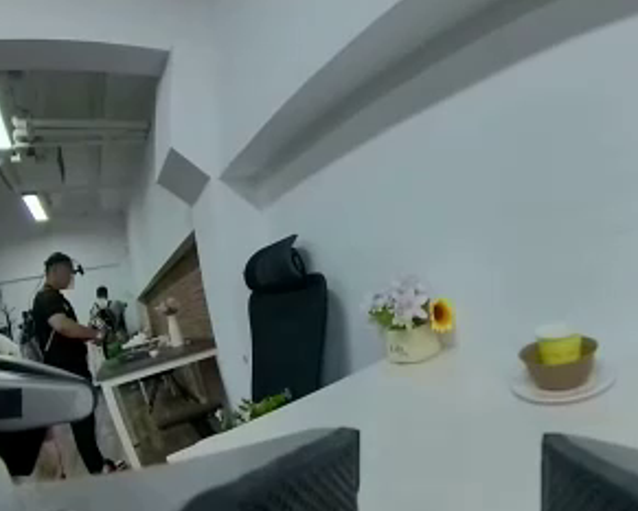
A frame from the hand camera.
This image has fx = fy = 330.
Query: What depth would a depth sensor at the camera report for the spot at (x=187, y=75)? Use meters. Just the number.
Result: 1.38
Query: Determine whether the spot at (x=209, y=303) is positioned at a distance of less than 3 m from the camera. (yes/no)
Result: yes
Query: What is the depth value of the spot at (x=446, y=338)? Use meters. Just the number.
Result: 0.71
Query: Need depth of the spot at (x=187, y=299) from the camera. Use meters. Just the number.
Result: 2.81
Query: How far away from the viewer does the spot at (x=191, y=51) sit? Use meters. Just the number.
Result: 1.40
